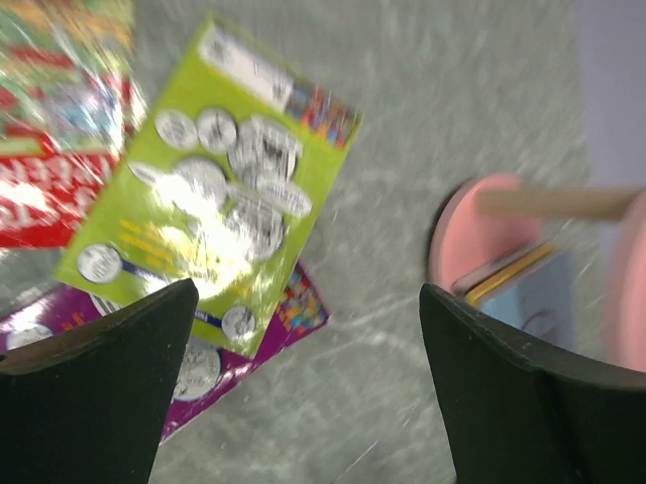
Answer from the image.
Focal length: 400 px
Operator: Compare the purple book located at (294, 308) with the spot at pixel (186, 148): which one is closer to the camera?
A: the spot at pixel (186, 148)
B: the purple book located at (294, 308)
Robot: A
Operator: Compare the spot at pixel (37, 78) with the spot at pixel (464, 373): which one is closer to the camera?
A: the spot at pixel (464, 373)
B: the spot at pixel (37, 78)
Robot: A
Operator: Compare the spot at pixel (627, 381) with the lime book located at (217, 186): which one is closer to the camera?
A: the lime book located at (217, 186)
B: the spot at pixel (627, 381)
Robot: B
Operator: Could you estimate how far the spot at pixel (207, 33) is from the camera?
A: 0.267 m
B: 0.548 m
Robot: A
